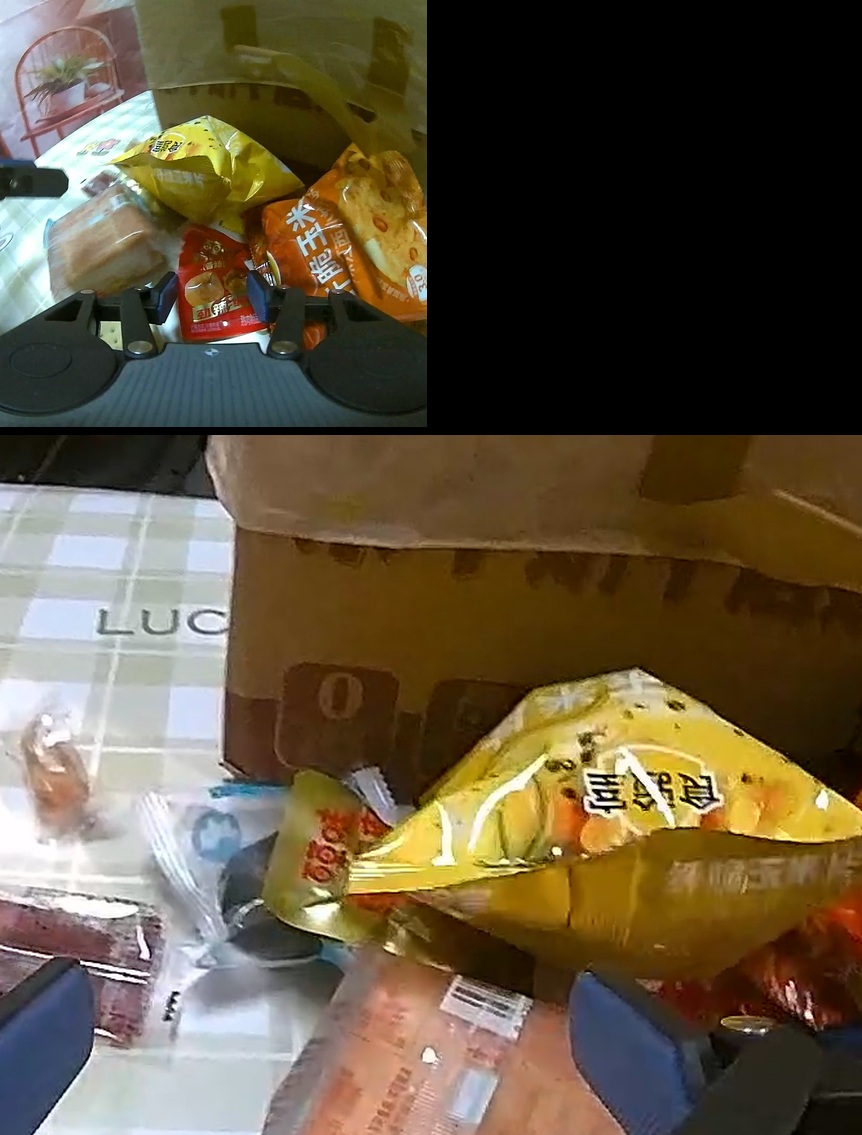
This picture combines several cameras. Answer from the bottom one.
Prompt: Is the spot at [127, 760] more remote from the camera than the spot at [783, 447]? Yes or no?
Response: Yes

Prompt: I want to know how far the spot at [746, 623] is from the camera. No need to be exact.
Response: 27cm from the camera.

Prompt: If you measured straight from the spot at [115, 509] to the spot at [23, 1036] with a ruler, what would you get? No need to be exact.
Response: Somewhere around 39cm.

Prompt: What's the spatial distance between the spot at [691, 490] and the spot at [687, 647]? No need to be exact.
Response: Around 5cm.

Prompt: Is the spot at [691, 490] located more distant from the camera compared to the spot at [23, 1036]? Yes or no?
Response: Yes

